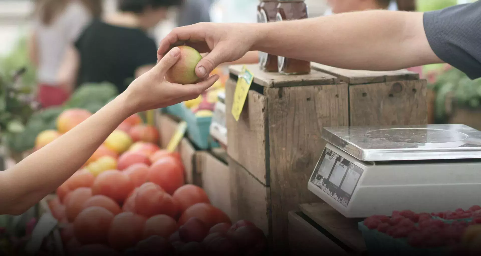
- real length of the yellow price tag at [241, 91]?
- 0.10 m
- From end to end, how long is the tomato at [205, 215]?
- 0.09 m
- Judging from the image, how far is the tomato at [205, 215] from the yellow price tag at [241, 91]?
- 0.24 m
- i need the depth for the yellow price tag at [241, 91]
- 1.34 m
